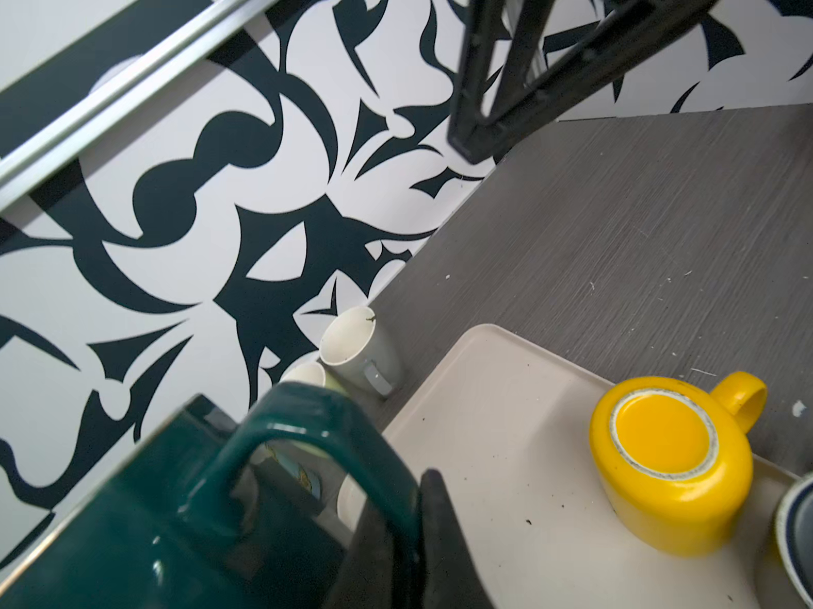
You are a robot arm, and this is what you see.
Question: Give the true size of the yellow mug at (672, 456) along its longest axis.
[a] 11.0 centimeters
[b] 6.9 centimeters
Answer: a

Question: How far does the camera sit from the yellow mug at (672, 456)?
[a] 10.9 centimeters
[b] 34.9 centimeters
[c] 19.5 centimeters
Answer: c

